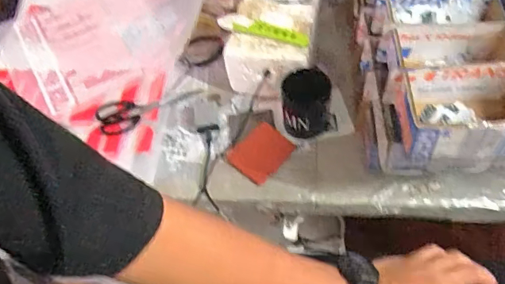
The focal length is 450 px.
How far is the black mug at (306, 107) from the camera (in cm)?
76.1
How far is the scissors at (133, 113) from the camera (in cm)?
79.7
